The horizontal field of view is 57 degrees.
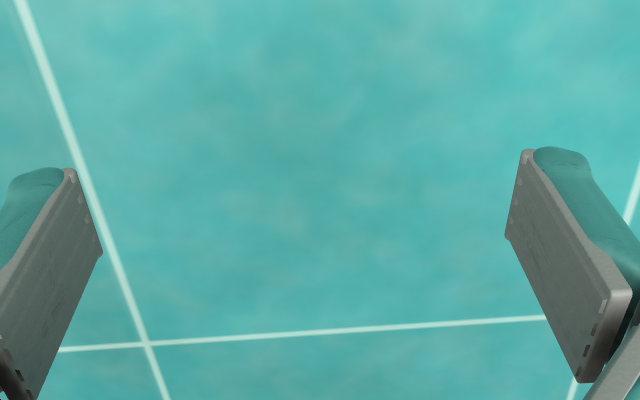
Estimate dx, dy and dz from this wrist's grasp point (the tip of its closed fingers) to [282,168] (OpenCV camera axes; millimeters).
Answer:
(-22, -22, 282)

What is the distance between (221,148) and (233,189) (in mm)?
35

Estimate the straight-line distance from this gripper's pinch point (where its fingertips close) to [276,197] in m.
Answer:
0.298

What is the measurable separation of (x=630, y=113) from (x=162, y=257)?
35.5 centimetres

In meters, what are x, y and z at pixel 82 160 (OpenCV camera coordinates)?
(-0.164, -0.027, 0.409)

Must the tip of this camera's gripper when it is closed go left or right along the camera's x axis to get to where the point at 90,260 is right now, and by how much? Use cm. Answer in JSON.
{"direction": "left", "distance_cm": 4.8}

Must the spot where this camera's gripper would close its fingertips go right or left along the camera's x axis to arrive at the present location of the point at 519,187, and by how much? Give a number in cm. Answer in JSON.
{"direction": "right", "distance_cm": 4.8}

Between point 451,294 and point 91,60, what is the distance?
0.331 meters

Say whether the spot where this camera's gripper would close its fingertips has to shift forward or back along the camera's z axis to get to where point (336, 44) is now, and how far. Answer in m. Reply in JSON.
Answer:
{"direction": "forward", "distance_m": 0.228}

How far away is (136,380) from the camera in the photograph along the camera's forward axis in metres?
0.556

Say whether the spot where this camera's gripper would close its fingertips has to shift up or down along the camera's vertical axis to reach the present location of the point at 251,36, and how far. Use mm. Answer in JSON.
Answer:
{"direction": "up", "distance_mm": 99}

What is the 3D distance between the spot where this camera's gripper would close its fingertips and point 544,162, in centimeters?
5.3

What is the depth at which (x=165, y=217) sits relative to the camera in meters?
0.441

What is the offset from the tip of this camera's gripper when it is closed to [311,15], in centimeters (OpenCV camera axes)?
(-0.1, -11.0, 21.7)

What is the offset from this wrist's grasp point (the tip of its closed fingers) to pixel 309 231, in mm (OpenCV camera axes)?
(-4, 24, 317)

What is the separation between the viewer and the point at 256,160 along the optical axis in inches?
16.28

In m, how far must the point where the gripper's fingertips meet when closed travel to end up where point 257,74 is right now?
0.254

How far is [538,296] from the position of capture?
0.123 m

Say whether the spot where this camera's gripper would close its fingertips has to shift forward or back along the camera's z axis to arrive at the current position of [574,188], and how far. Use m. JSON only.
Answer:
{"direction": "back", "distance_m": 0.021}

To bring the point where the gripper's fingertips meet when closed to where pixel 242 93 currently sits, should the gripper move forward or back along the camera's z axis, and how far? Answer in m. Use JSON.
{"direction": "forward", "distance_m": 0.246}
